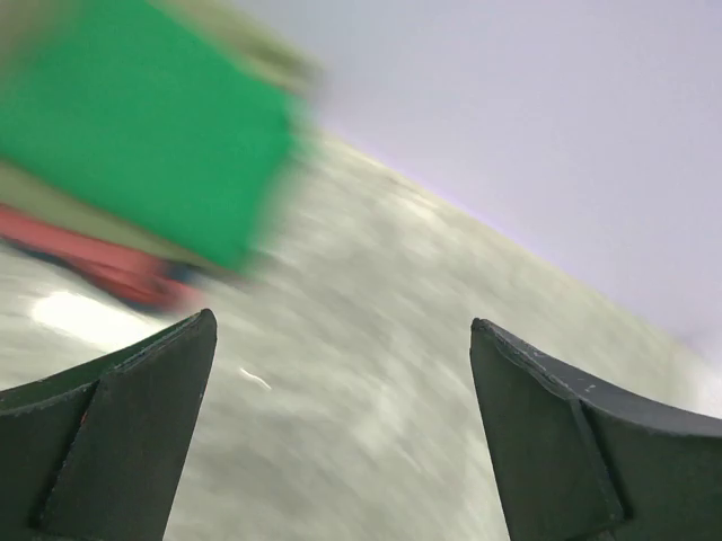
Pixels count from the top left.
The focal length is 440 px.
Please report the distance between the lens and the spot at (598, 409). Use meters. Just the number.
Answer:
0.074
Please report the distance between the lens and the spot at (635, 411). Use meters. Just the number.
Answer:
0.073
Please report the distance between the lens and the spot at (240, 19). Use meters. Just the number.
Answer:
0.406
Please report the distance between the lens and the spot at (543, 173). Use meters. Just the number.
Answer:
0.452
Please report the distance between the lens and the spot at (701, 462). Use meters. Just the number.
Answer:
0.049
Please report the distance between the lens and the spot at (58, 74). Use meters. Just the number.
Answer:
0.334
